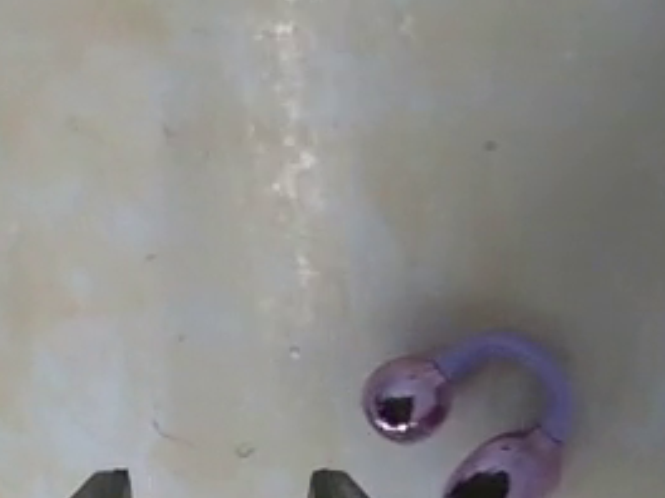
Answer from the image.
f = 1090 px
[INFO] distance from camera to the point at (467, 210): 15.3 centimeters
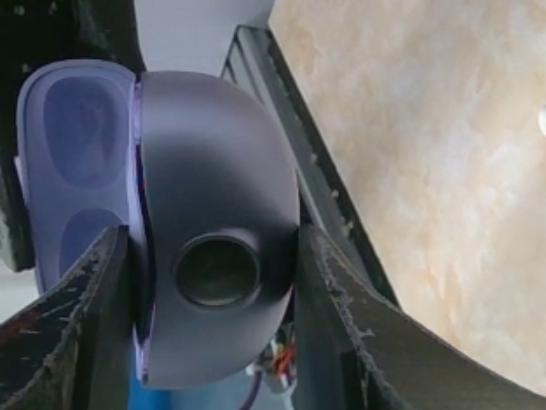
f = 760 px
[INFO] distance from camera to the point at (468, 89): 41.2 centimeters
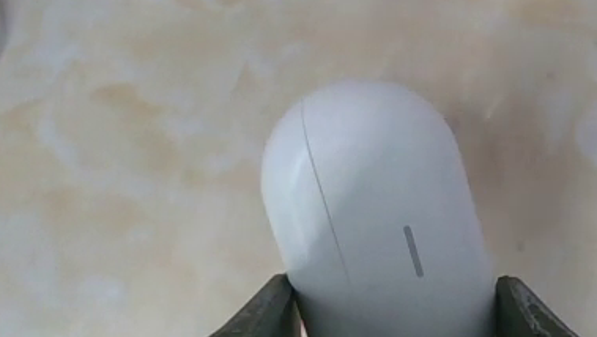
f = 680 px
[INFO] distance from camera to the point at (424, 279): 12.3 centimeters
